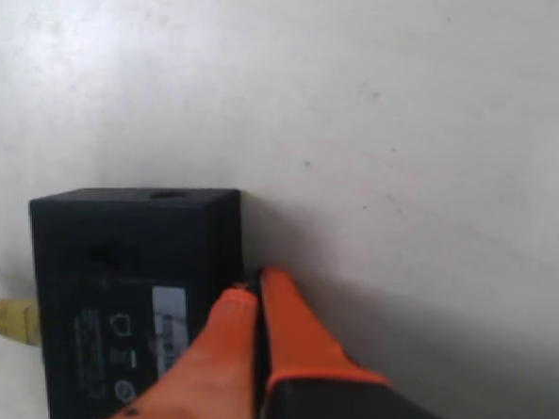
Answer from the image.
How far left/right, up/down and in/out from the fingertips is the black network box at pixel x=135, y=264, in inches?

To get to the black network box: 1.3 inches left, 0.5 inches up and 0.2 inches forward.

